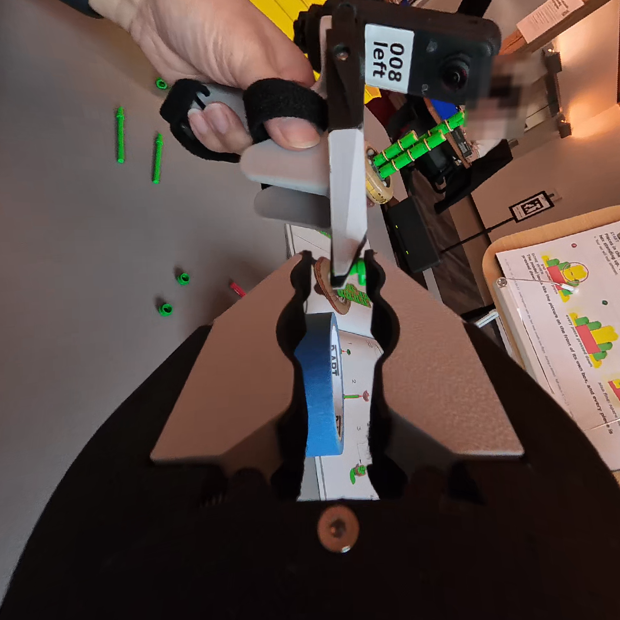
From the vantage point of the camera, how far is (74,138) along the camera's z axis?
0.225m

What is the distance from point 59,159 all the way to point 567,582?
10.81 inches

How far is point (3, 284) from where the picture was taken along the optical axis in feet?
0.577

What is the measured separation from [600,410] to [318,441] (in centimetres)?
36.6

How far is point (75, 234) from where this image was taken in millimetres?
206

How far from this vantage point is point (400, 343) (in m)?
0.087

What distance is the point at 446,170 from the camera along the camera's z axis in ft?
9.100

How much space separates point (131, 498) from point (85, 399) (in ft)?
0.474

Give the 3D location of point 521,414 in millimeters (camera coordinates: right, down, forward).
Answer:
(43, 21, 68)

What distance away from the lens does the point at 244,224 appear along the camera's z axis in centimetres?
31.6

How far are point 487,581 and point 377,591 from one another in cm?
1.4

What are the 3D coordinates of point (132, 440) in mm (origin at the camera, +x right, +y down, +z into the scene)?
(-33, 24, 72)

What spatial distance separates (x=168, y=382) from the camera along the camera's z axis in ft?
0.272

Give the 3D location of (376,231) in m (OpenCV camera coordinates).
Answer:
(0.113, -0.131, 0.553)

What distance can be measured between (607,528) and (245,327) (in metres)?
0.082

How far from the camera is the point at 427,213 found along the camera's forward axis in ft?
12.528

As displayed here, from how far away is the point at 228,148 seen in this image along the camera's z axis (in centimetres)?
20.3
